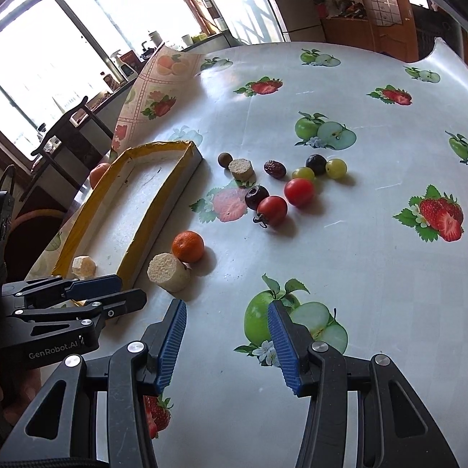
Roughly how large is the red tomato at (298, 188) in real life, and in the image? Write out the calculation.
Physical span ≈ 2.9 cm
Opposite edges: (292, 179), (307, 203)
Apparent span = √((307 - 292)² + (203 - 179)²) = 28 px
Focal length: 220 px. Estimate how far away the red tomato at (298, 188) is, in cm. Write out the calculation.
Distance from the camera = focal length × physical span / apparent span = 220 × 2.9 / 28 = 22.8 cm
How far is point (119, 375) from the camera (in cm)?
6.0
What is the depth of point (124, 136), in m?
0.46
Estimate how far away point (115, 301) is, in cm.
15.4
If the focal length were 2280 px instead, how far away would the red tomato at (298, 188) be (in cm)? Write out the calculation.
Distance from the camera = focal length × physical span / apparent span = 2280 × 2.9 / 28 = 236.1 cm
